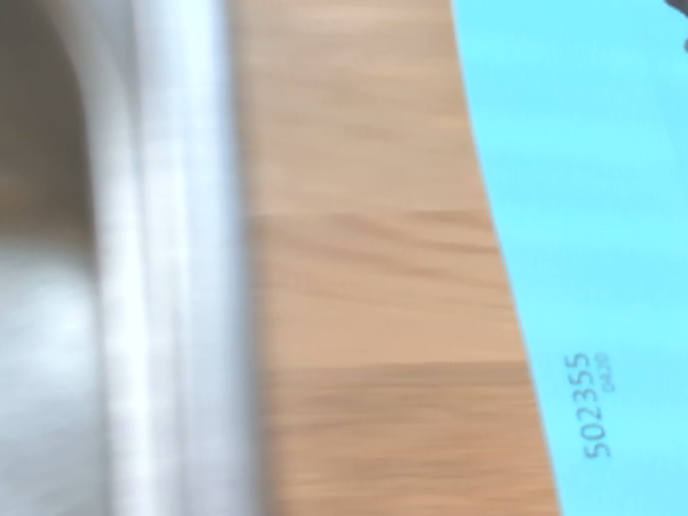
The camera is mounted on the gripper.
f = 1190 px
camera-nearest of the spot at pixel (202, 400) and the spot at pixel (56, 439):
spot at pixel (202, 400)
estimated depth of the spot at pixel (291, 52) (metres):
0.40
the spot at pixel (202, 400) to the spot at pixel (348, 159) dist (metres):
0.09
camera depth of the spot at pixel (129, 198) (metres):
0.39
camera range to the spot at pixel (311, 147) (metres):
0.39
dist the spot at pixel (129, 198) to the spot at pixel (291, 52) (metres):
0.07
